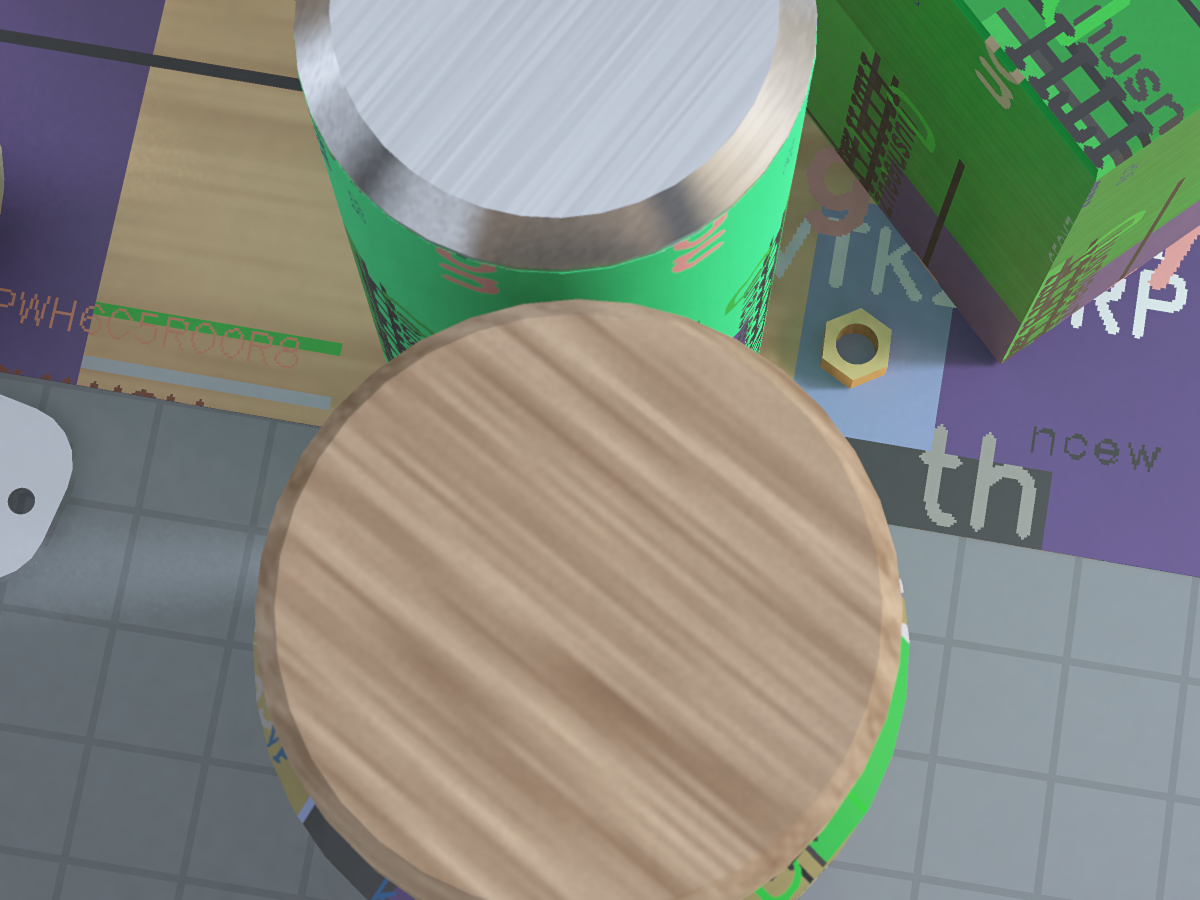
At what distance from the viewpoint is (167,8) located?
1.349 feet

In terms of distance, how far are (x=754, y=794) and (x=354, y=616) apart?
39 mm

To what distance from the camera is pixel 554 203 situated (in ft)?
0.86

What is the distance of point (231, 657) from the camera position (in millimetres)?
387

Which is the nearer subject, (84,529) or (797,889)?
(797,889)

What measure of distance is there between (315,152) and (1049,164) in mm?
126

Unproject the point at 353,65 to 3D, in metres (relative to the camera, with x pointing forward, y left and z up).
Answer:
(0.266, 0.024, 0.038)

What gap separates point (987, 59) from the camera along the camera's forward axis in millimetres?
325

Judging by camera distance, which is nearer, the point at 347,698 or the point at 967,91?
the point at 347,698

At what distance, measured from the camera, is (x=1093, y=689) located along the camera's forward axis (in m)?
0.39

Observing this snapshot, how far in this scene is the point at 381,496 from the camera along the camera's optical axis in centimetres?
24.0

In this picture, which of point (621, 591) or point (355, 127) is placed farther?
point (355, 127)

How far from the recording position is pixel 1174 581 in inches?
15.33

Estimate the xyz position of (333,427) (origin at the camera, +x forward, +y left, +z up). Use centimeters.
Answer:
(24.2, 2.4, 0.2)

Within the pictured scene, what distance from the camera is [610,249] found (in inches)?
10.39

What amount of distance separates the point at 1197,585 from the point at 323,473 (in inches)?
7.35

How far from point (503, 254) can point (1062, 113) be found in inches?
3.42
